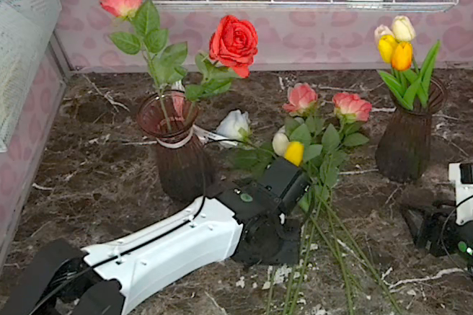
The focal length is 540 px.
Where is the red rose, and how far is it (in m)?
(233, 42), 0.738 m
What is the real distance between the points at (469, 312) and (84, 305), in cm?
65.3
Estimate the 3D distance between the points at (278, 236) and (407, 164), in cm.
34.1
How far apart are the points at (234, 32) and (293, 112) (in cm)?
40.2
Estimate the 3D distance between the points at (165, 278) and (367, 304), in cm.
46.3
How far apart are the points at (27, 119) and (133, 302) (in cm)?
80.8
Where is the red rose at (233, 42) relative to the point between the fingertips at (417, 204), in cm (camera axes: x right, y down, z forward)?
-28.7, -24.9, -16.1
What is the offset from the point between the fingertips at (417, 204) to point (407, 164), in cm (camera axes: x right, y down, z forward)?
0.3, -5.7, 9.7
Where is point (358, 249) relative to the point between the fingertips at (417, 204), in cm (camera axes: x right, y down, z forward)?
-9.2, 8.7, 4.9
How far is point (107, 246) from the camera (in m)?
0.502
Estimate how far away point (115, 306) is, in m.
0.445
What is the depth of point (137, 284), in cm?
48.3
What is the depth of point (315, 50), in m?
1.241
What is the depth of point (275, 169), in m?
0.715
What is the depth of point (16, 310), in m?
0.470
